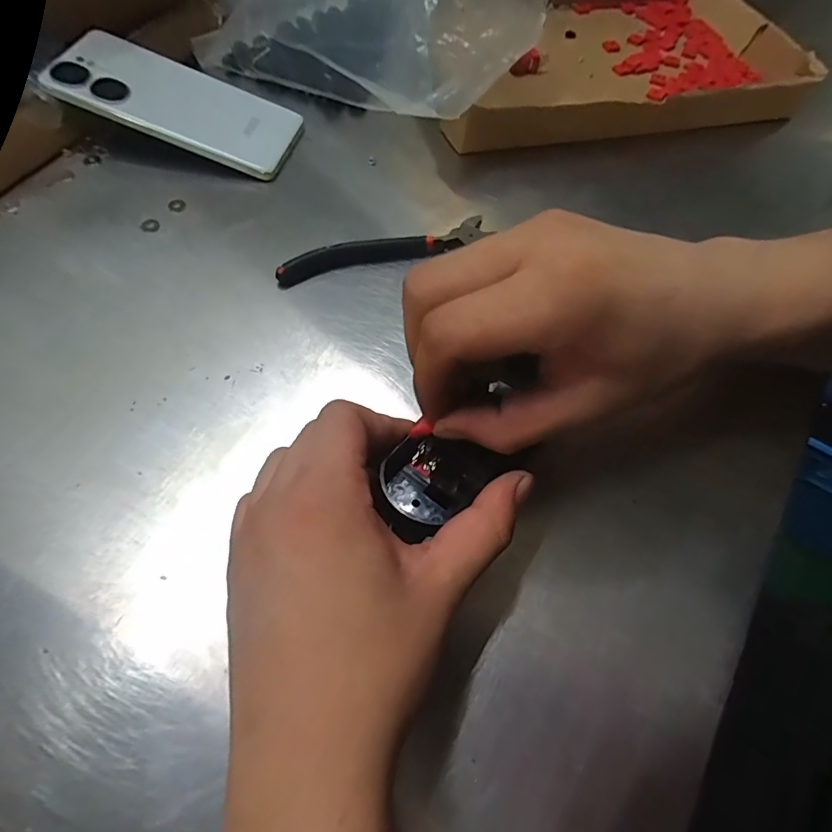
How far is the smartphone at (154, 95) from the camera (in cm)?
33.9
